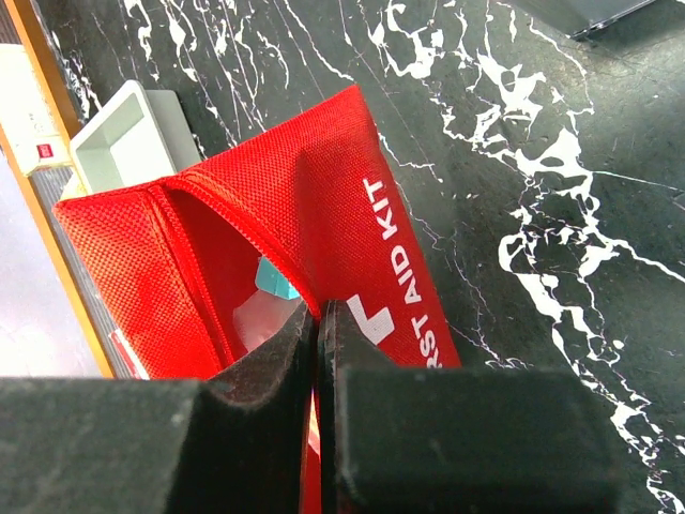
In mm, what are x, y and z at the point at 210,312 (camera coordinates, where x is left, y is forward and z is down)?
(40, 125, 15)

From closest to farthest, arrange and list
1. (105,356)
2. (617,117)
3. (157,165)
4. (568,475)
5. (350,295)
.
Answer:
(568,475) < (350,295) < (617,117) < (157,165) < (105,356)

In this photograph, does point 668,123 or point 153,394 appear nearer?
point 153,394

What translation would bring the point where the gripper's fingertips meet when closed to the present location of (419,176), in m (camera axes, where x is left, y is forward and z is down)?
(-0.050, 0.086, -0.064)

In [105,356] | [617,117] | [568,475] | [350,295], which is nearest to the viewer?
[568,475]

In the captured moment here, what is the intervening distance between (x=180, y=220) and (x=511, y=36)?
0.547ft

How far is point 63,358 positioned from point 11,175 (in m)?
0.239

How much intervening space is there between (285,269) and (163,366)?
51 mm

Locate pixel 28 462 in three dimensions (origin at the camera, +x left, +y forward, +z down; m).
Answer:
(0.022, 0.029, 0.014)

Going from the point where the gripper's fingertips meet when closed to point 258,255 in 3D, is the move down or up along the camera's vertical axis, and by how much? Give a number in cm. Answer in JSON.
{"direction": "up", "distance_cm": 1.9}

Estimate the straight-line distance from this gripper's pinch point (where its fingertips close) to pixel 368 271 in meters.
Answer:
0.022

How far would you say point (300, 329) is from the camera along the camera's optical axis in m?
0.111

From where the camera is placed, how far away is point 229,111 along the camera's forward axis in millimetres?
304

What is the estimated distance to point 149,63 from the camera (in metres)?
0.338

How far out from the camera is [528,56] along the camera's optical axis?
0.187 m

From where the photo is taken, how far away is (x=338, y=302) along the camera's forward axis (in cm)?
13.7

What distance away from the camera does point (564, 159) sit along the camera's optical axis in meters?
0.191

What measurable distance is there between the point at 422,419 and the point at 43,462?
1.06 inches

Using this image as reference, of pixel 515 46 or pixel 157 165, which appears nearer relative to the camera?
pixel 515 46

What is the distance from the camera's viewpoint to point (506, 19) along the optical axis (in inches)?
7.35

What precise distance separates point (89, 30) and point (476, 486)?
18.50 inches

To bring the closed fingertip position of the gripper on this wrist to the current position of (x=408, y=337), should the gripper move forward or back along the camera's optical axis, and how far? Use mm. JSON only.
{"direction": "forward", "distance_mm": 21}

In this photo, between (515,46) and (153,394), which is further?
(515,46)

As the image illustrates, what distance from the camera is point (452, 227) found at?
23.4cm

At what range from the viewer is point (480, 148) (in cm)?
21.2

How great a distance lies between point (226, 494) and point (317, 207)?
0.103 m

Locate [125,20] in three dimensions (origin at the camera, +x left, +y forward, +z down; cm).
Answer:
(17.7, 33.8, -19.5)
